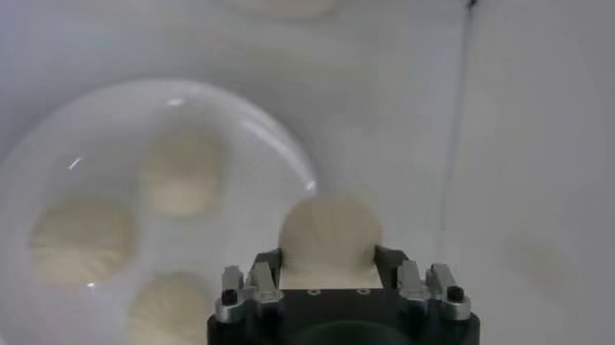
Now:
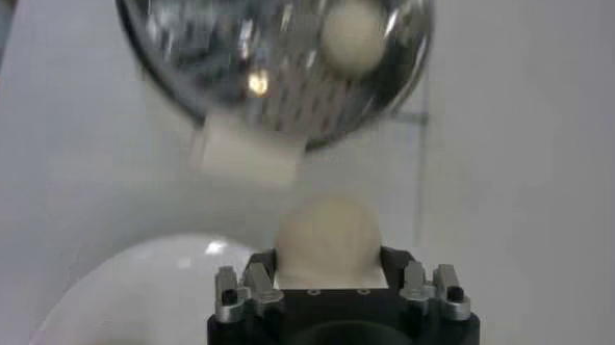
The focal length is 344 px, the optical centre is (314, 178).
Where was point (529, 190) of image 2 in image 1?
[584, 103]
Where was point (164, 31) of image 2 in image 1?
out of view
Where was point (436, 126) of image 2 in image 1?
[487, 9]
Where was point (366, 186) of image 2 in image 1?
[403, 66]
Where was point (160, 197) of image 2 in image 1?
[156, 38]
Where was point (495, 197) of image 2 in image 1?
[547, 105]
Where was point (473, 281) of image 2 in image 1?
[516, 194]
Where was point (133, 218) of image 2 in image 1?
[122, 57]
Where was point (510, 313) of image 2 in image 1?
[551, 236]
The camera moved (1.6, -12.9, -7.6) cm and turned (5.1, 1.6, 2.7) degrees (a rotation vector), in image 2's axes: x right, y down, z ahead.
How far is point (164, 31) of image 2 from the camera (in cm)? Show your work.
In image 1: out of view, so can't triangulate
Depth by eye ≈ 30.7 cm
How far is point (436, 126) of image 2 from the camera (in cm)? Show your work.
In image 1: (487, 9)
Lens distortion: small
Corrected for the turn = (487, 9) rotated by (-5.1, -1.6, -2.7) degrees = (462, 40)
Shift in y = 40 − 126 = -86 px
Pixels from centre = 40 − 178 = -138 px
Depth = (focal length × move down − pixels from centre × move ahead) ÷ shift = (344 × (-12.9) − (-138) × (-7.6)) ÷ (-86) = (-4437.6 − 1048.8) ÷ (-86) = -5486.4 ÷ (-86) = 63.8 cm
